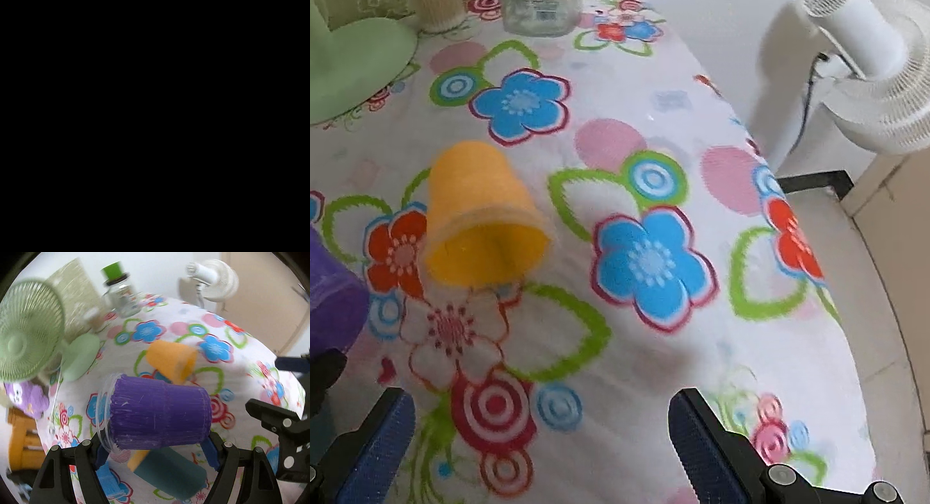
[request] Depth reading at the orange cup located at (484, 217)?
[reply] Approximately 177 mm.
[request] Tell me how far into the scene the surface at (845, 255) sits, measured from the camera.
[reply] Approximately 1144 mm.
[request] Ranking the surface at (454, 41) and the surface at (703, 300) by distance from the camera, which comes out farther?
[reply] The surface at (454, 41).
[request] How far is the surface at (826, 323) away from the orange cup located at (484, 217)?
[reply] Approximately 228 mm.
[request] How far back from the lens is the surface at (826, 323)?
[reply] Approximately 244 mm.
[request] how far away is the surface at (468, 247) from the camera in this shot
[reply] Approximately 209 mm.
